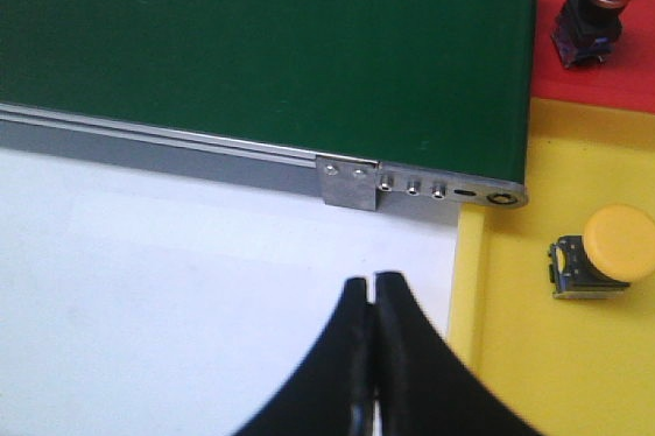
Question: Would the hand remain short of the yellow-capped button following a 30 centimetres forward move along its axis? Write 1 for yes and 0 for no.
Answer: 0

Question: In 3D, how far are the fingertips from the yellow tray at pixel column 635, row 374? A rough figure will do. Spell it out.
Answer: twenty-seven centimetres

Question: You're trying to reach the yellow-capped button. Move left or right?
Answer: right

